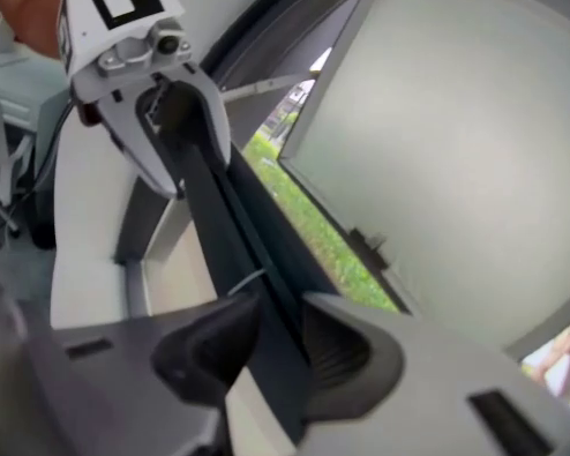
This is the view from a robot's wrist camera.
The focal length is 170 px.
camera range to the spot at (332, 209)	449 mm
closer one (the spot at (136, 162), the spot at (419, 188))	the spot at (136, 162)
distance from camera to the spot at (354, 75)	351 mm
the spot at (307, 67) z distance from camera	398 mm
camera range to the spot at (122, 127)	81 mm
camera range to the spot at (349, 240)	405 mm
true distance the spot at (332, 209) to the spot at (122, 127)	441 mm
